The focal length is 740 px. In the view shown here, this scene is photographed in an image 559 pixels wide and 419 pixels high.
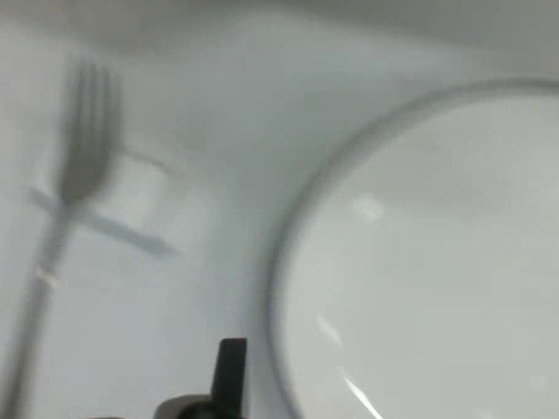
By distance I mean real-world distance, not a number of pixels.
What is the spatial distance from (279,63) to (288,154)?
1.64 inches

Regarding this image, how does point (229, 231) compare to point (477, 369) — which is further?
point (229, 231)

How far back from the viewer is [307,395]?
302 millimetres

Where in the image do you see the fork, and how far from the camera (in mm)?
(87, 159), 346 mm

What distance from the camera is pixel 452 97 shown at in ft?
0.995

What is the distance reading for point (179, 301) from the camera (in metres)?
0.330

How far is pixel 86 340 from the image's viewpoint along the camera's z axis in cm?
33.6

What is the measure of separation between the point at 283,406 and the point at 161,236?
3.65 inches

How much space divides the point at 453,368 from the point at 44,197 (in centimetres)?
19.9

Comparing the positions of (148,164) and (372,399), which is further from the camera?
(148,164)

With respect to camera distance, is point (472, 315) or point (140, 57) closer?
point (472, 315)

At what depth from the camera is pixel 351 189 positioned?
0.313 m

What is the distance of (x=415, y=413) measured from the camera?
0.992 ft

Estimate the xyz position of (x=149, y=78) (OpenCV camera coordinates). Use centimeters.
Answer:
(-6.0, -6.1, 34.7)

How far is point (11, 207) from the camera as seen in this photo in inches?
13.82

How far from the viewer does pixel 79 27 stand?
0.357 meters

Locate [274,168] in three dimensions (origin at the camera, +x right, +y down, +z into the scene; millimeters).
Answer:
(-2, -18, 330)

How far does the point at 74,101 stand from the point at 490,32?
7.49 inches
